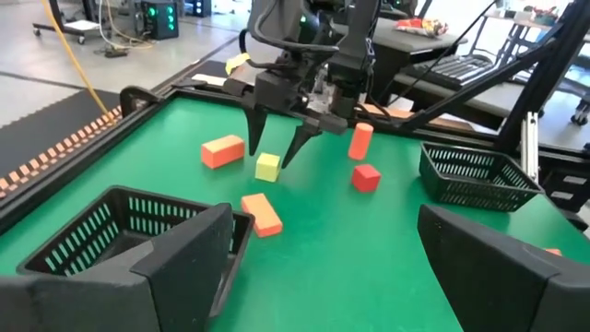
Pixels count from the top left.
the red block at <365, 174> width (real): 4.1 cm
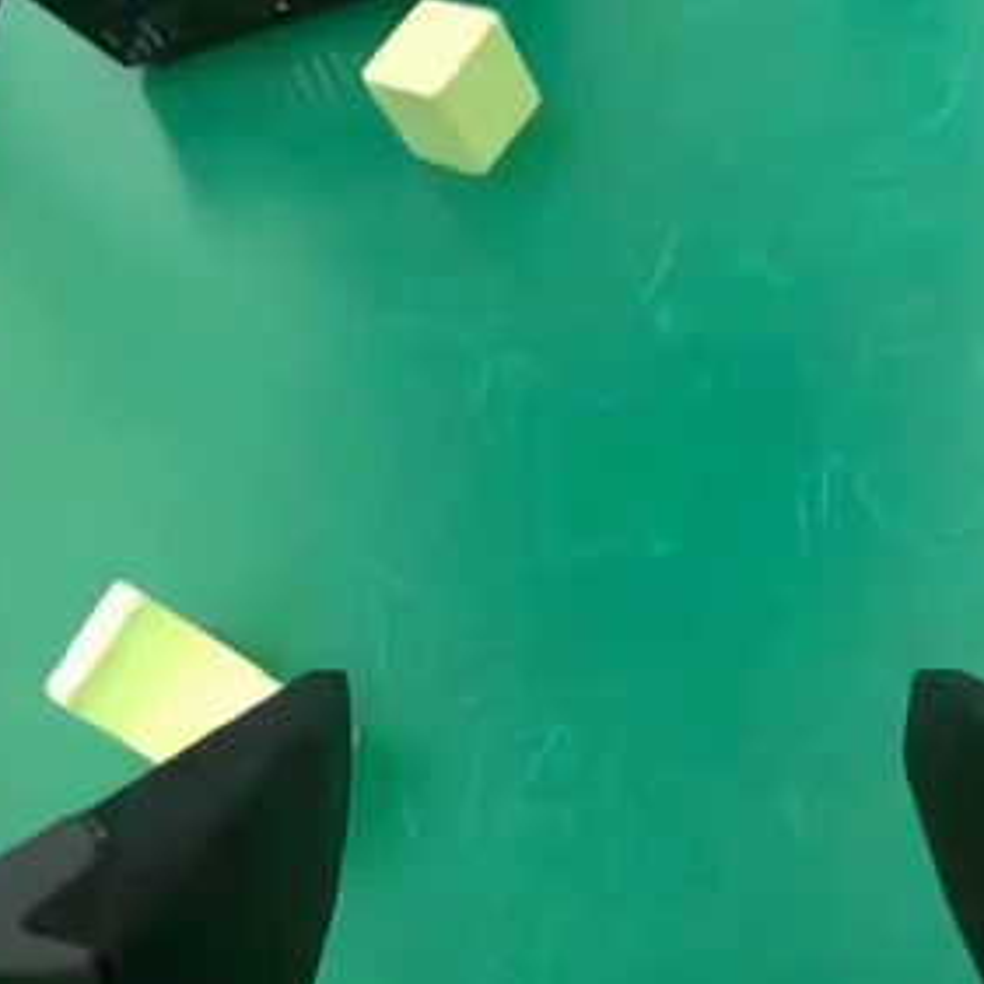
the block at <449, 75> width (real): 4.0 cm
